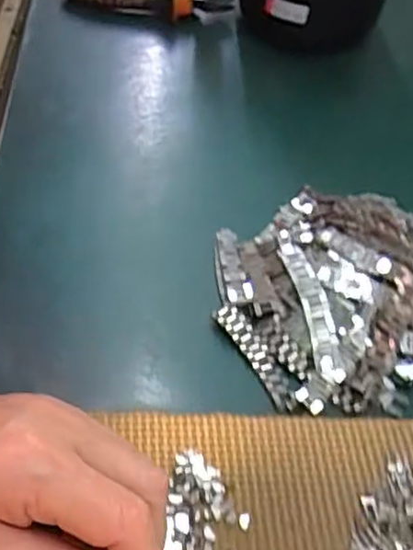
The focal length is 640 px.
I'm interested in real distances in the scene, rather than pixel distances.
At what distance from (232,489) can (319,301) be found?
0.374ft

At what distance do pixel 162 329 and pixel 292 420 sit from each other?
8.6 cm

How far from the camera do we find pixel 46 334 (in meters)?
0.35

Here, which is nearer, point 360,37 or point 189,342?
point 189,342

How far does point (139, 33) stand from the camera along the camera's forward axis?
1.896 ft

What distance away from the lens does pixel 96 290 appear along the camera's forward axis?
0.37m

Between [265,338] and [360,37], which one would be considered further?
[360,37]

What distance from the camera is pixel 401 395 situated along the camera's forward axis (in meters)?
0.35

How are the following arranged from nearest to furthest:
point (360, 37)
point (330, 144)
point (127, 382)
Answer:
point (127, 382) → point (330, 144) → point (360, 37)

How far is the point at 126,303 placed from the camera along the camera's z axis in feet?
1.21

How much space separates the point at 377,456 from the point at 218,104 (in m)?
0.30

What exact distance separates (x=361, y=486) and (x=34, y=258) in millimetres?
219

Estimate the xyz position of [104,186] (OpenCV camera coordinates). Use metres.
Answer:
(-0.070, -0.059, 0.429)

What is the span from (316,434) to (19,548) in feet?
0.54

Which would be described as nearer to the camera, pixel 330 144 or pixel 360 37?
pixel 330 144

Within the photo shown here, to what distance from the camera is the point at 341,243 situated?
38.6 centimetres

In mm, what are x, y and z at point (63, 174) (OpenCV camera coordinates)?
(-100, -69, 438)

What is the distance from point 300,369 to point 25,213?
200mm

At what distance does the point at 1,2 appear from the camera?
0.56 m

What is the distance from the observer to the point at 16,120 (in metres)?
0.48

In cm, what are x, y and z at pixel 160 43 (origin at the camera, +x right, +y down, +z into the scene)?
(-4.3, -19.8, 56.6)

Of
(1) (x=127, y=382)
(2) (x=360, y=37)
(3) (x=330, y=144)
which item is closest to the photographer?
(1) (x=127, y=382)

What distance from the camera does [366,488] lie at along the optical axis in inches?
12.11
